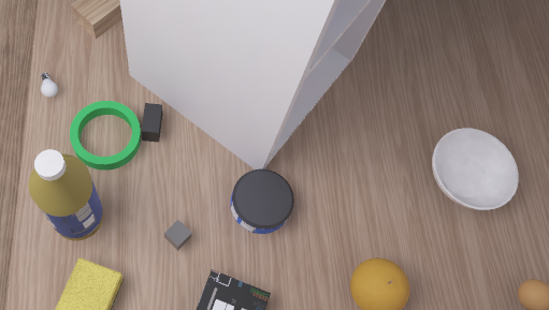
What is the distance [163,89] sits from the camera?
815 millimetres

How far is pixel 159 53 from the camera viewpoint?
2.393ft

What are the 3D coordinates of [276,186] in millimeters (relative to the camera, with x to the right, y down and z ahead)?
(2, 42, 793)

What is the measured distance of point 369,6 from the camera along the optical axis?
79.4 centimetres

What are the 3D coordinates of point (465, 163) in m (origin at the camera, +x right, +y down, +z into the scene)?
(0.282, 0.012, 0.890)

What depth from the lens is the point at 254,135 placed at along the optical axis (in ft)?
2.447

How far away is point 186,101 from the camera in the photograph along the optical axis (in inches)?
31.39

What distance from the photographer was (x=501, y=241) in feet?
2.812

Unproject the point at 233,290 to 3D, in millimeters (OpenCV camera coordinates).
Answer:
(-53, 171, 738)

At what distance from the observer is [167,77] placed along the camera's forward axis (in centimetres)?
77.6

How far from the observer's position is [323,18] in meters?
0.480

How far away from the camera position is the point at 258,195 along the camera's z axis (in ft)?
2.572

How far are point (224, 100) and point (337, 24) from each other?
7.11 inches
